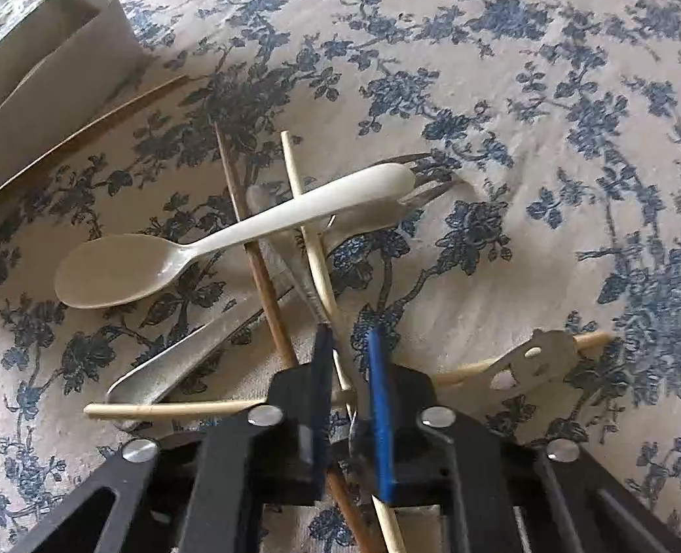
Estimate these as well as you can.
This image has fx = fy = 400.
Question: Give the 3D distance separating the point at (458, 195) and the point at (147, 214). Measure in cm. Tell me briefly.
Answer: About 14.2 cm, straight-line.

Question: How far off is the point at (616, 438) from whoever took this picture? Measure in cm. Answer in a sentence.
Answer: The camera is 12.0 cm from the point at (616, 438).

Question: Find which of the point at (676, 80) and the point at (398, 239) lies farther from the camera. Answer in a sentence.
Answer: My answer is the point at (676, 80).

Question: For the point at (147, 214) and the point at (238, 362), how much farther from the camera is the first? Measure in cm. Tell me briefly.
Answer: 2.8 cm farther.

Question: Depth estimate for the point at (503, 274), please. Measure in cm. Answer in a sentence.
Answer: That's 14.9 cm.

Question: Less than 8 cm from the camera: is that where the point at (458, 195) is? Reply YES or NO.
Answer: NO.

